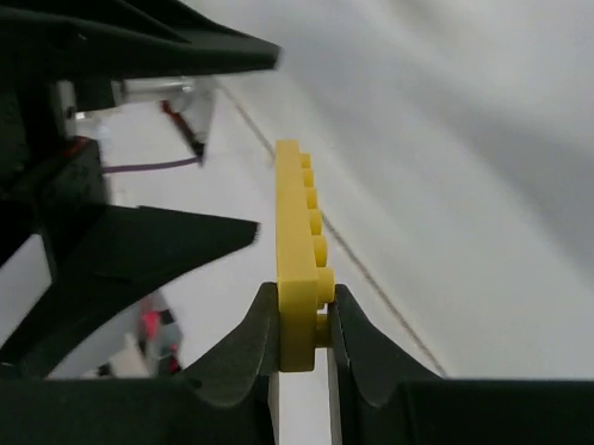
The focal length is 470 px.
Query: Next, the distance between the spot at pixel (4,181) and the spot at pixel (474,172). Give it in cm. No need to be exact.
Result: Around 25 centimeters, point to point.
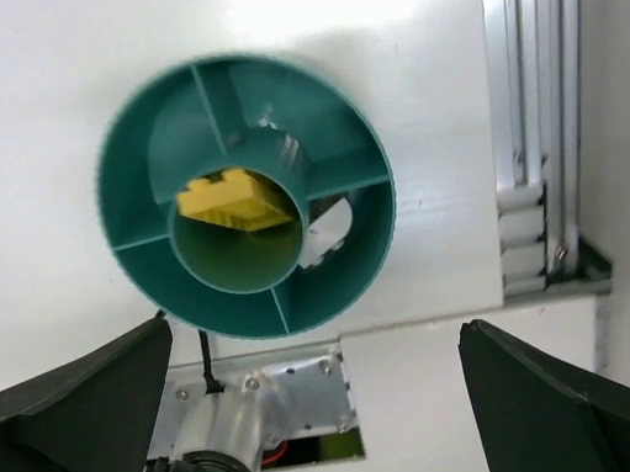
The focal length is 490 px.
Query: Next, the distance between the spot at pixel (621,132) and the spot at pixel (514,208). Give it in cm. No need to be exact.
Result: Around 8 centimeters, point to point.
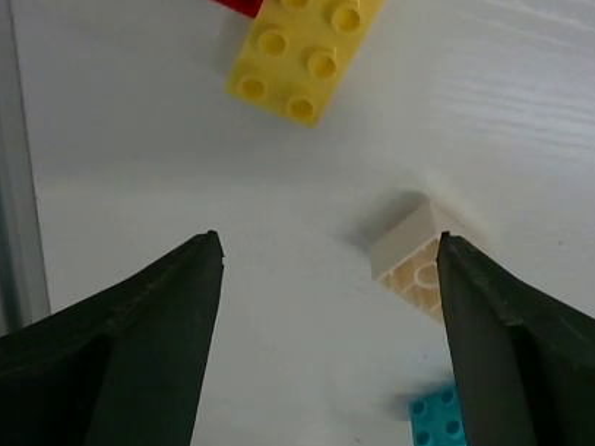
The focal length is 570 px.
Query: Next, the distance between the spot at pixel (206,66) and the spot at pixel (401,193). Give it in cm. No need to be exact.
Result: Around 8 centimeters, point to point.
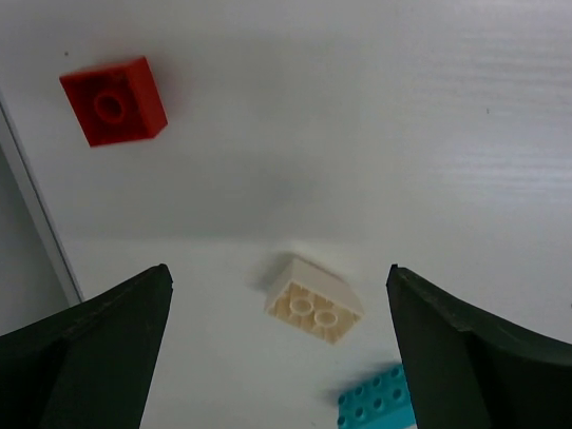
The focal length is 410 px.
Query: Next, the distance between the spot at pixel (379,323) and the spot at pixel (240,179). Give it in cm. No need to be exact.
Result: Around 13 centimeters, point to point.
